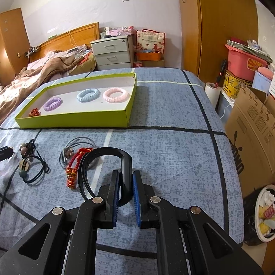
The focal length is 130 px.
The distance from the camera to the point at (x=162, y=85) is 28.7 cm.
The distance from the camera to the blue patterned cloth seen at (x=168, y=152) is 16.2 cm.
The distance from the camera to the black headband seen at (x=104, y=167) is 15.4 cm.
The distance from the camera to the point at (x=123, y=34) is 116.2 cm.
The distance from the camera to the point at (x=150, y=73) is 34.0 cm.
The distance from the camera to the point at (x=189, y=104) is 23.1 cm.
